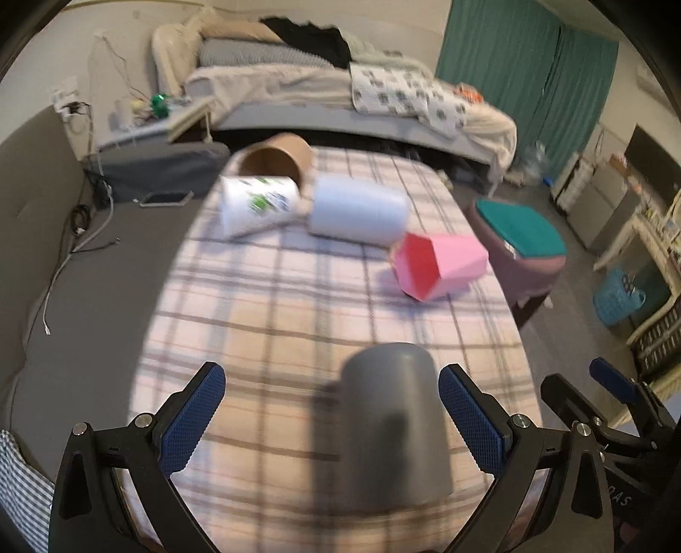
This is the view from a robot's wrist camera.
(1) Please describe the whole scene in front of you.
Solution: My gripper is over a plaid-covered table holding a grey cup and a cluster of other cups, including brown, pale blue, pink and white ones. A grey couch runs along the left, and a bed piled with bedding is at the back. On the right are a stool with a teal top, green curtains and some cluttered furniture.
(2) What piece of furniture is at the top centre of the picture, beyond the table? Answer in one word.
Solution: Bed
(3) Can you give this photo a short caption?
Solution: Several cups lie or stand on a plaid-covered surface in a lived-in room, seen from above a two-fingered gripper.
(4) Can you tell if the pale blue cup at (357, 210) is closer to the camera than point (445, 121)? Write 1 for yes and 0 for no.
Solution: 1
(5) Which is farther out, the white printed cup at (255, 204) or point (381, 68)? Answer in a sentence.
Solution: That would be point (381, 68).
